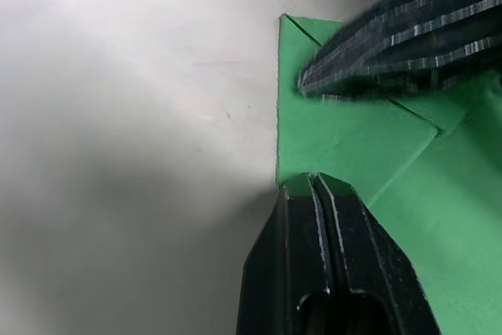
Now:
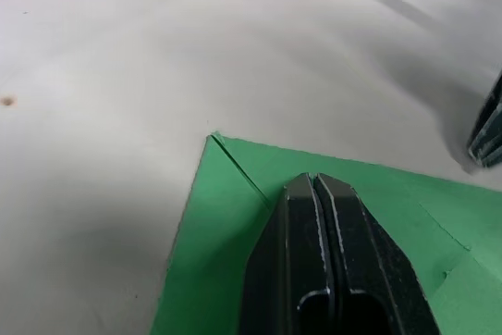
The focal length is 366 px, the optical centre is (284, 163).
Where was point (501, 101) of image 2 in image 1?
moved
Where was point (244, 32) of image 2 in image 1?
out of view
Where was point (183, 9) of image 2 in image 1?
out of view
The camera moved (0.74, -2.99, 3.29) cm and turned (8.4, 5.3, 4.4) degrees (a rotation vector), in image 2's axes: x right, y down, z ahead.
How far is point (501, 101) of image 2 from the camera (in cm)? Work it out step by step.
Same point in image 1: it moved, so can't triangulate
Depth: about 11.2 cm
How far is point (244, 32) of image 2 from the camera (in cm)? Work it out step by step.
Same point in image 1: out of view, so can't triangulate
Depth: about 14.6 cm
